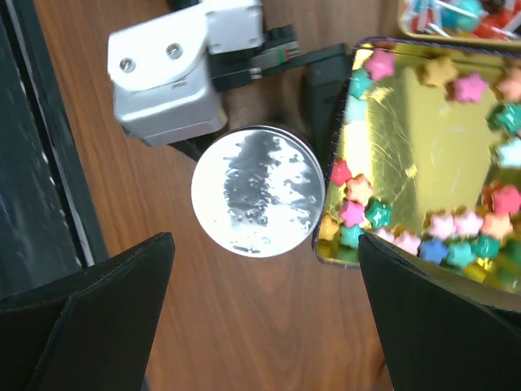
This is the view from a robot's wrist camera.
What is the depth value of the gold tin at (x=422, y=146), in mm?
273 mm
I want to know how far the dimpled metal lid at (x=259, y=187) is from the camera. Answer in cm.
20.1 cm
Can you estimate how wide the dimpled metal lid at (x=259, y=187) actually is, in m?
0.084 m
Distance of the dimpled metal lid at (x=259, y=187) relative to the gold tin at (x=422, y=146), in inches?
6.3 in
